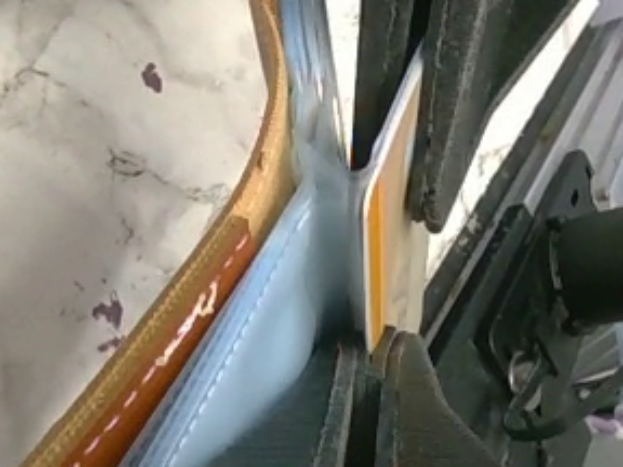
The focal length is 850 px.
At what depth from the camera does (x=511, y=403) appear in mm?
401

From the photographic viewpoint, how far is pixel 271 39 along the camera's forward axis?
0.132 m

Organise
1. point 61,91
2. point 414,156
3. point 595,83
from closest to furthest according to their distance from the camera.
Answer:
point 414,156 < point 61,91 < point 595,83

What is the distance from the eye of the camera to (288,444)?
93mm

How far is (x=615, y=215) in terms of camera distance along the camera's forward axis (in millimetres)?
438

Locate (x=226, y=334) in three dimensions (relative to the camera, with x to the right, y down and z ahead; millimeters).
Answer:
(-10, 12, 103)

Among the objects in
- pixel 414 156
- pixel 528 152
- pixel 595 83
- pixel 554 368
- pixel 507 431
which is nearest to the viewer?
pixel 414 156

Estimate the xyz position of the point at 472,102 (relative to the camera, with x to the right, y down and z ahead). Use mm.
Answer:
(29, -23, 148)

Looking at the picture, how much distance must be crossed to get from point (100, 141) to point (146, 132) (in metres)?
0.018

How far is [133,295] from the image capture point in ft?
0.846

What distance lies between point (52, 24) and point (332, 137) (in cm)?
15.4

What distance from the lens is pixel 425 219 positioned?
0.488 feet

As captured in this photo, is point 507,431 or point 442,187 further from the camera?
point 507,431

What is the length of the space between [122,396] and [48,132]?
170 millimetres

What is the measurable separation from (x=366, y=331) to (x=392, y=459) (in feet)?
0.143

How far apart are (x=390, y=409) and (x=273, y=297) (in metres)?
0.021

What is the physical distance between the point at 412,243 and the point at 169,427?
0.073 meters

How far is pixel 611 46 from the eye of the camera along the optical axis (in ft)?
2.082

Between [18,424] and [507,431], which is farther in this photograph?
[507,431]

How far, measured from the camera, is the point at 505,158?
46.1 cm

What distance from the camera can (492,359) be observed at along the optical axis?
395 millimetres

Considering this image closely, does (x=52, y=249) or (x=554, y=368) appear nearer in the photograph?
(x=52, y=249)

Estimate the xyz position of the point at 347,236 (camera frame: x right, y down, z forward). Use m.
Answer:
(0.006, 0.001, 0.128)
